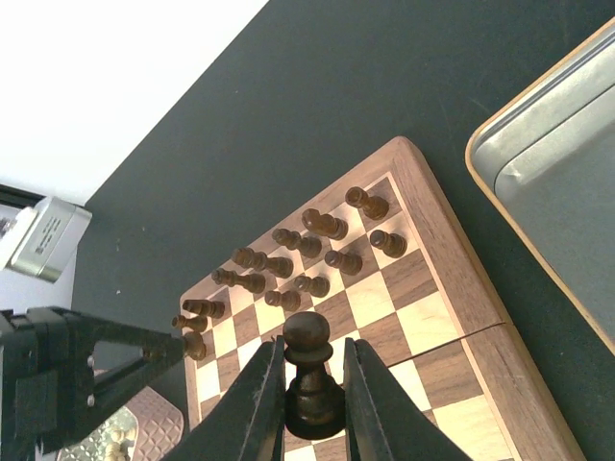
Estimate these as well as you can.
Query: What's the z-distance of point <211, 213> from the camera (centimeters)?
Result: about 45.2cm
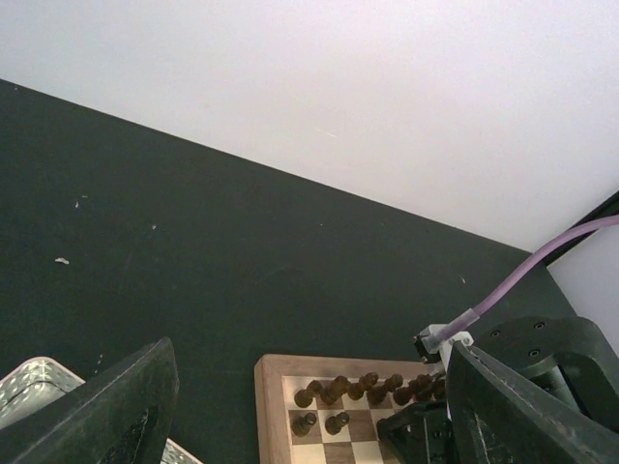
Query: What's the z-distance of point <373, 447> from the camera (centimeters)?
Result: about 36.2cm
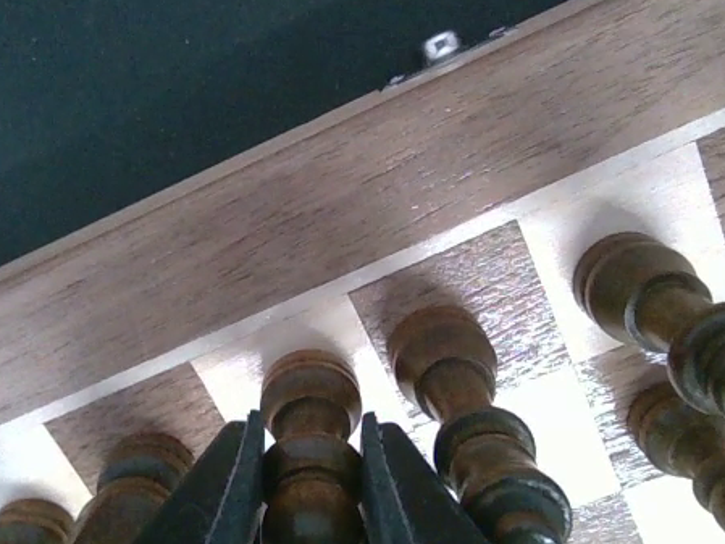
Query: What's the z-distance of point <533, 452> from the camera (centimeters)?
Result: about 8.4cm
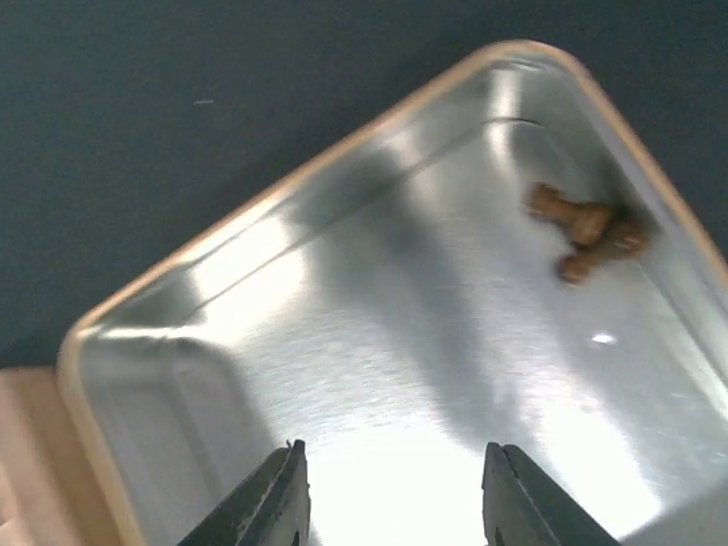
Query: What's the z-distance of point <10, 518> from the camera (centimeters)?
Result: about 20.2cm
